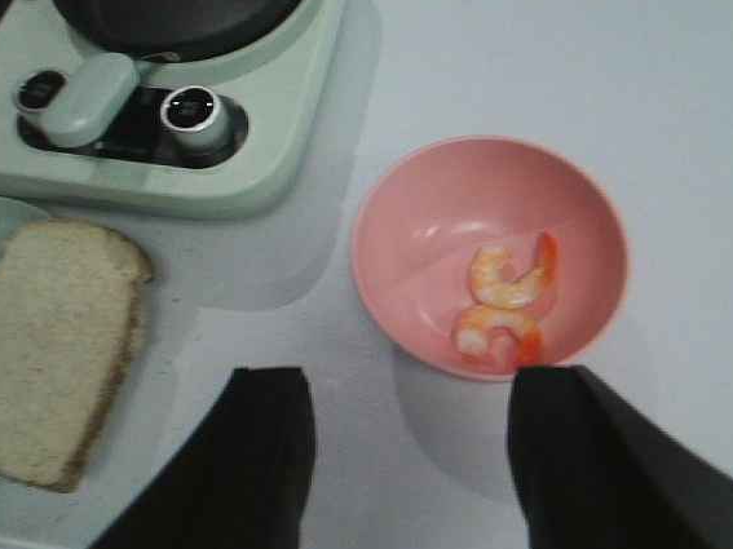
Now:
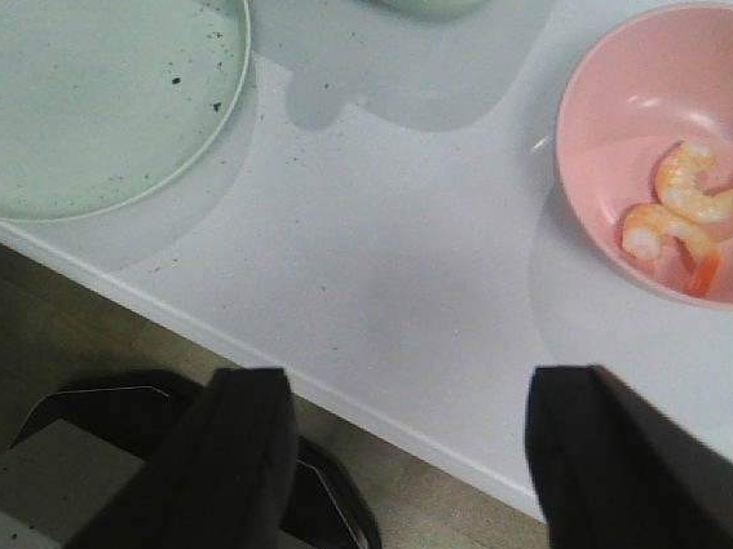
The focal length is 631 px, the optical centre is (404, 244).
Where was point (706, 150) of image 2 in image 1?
[500, 248]
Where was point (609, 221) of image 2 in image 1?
[443, 334]
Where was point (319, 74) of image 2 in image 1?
[169, 292]
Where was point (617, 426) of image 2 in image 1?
on the gripper
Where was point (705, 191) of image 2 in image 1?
[513, 281]
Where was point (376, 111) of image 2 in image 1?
[226, 306]
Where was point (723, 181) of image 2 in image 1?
[526, 267]
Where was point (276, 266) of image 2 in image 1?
hidden
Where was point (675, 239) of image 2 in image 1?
[504, 329]
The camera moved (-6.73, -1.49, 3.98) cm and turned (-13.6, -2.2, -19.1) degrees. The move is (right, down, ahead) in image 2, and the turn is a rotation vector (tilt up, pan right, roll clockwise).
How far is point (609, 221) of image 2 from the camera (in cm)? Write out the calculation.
In image 1: (443, 334)
Lens distortion: small
With the camera's turn undone = (443, 334) rotated by (13.6, 2.2, 19.1) degrees = (460, 198)
Parallax in x = 460 − 609 = -149 px
Pixels from centre = 460 − 404 = 56 px
Depth = (focal length × move right − pixels from centre × move ahead) ÷ parallax = (631 × (-6.73) − 56 × 3.98) ÷ (-149) = (-4246.63 − 222.88) ÷ (-149) = -4469.51 ÷ (-149) = 30.0 cm
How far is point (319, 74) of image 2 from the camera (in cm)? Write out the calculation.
In image 1: (169, 292)
Lens distortion: small
With the camera's turn undone = (169, 292) rotated by (13.6, 2.2, 19.1) degrees = (213, 67)
Parallax in x = 213 − 319 = -106 px
Pixels from centre = 213 − 404 = -191 px
Depth = (focal length × move right − pixels from centre × move ahead) ÷ parallax = (631 × (-6.73) − (-191) × 3.98) ÷ (-106) = (-4246.63 − (-760.18)) ÷ (-106) = -3486.45 ÷ (-106) = 32.9 cm
